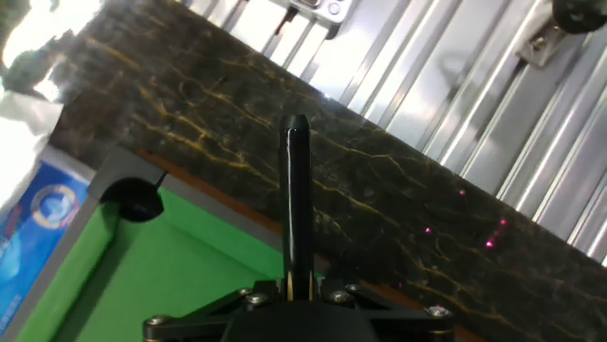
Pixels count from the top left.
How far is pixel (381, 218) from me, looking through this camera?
Pixel (381, 218) appears at a camera distance of 371 mm.
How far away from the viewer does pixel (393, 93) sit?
In camera coordinates, pixel (393, 93) has a depth of 376 mm.
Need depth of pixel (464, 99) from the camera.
Pixel (464, 99) has a depth from the camera of 382 mm.
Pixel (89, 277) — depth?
The estimated depth of pixel (89, 277) from the camera is 296 mm.
